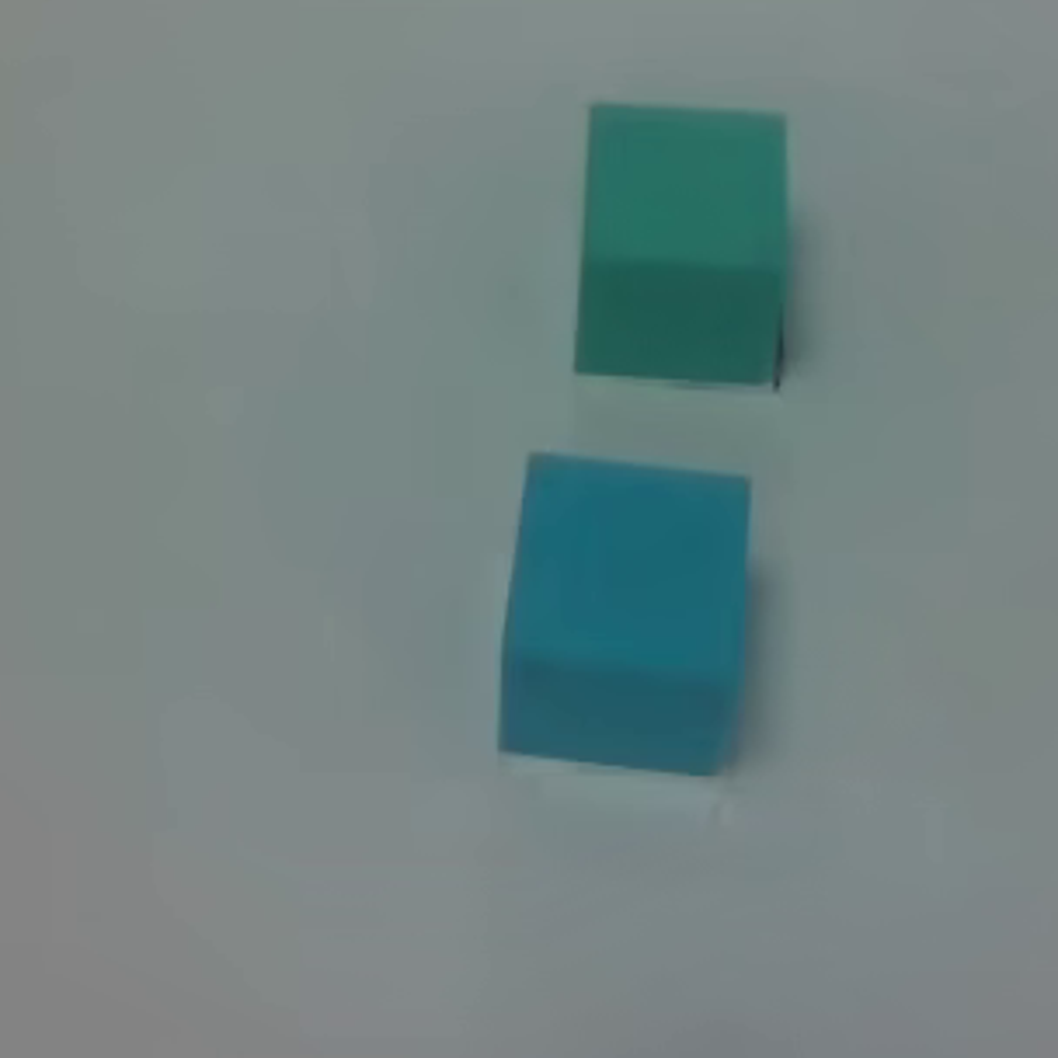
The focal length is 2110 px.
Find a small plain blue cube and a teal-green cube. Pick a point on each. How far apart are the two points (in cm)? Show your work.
Small plain blue cube: at (628, 600), depth ≈ 35.9 cm
Teal-green cube: at (680, 304), depth ≈ 41.6 cm
Difference across the image ≈ 5.3 cm
Depth difference = 41.6 - 35.9 = 5.7 cm
Distance = √(difference across the image² + depth difference²) = √(5.3² + 5.7²) = 7.8 cm
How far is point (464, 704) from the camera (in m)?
0.39
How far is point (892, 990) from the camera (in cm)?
35.7
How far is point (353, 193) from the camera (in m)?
0.46
